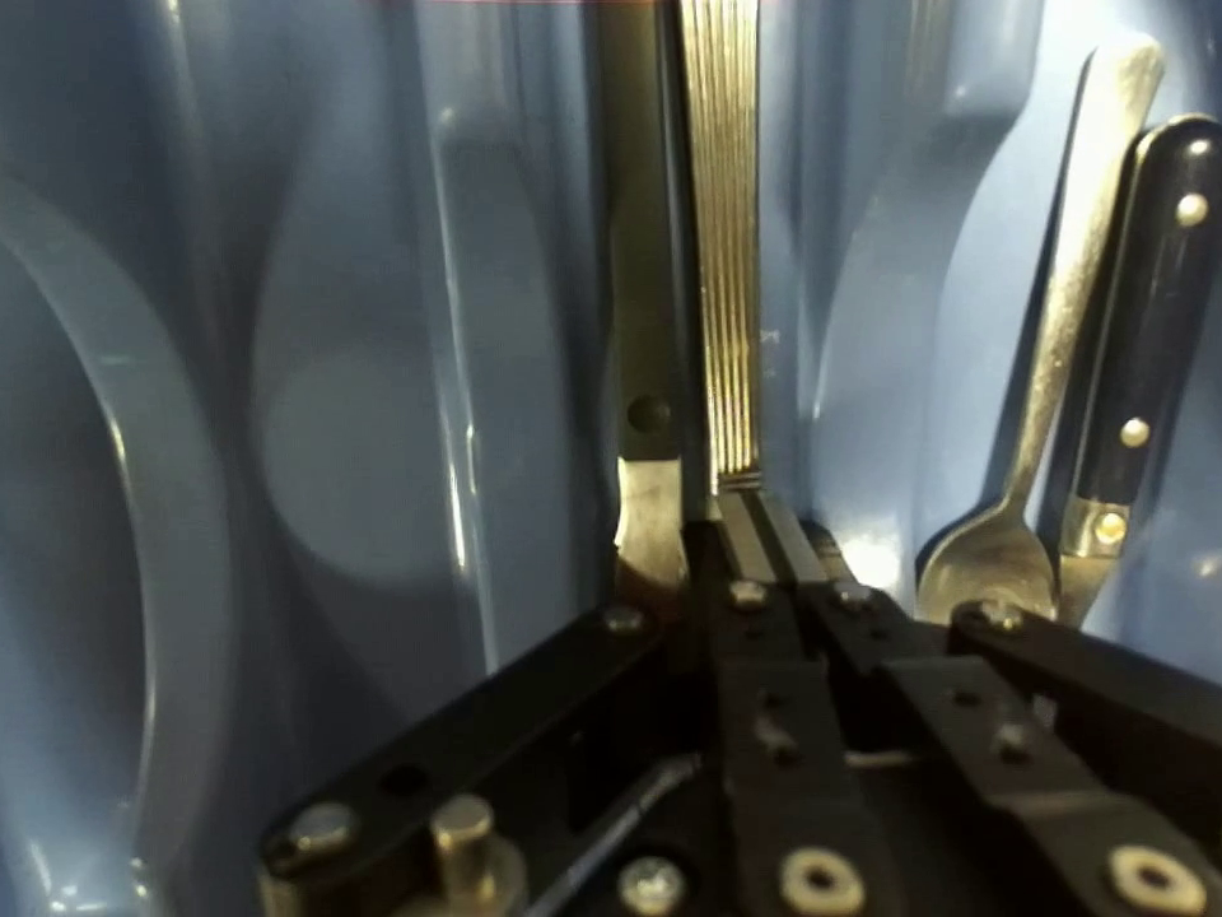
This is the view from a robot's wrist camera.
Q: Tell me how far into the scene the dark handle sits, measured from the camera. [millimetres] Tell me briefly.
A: The depth is 153mm.
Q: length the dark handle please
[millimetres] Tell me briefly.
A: It's about 70mm long.
